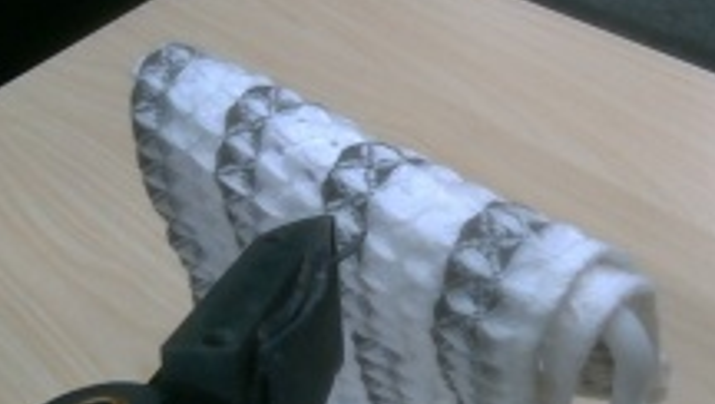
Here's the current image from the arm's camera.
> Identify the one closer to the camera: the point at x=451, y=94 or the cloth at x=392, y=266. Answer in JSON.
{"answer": "cloth at x=392, y=266"}
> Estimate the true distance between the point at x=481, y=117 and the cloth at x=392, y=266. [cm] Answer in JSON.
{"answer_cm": 30.7}
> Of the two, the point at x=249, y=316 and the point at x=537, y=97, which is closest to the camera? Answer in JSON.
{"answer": "point at x=249, y=316"}
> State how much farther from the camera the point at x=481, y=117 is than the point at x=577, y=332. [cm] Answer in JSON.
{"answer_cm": 31.5}
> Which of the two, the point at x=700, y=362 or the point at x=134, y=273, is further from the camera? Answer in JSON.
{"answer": "point at x=134, y=273"}
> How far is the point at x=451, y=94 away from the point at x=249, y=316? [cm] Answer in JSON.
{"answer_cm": 40.6}
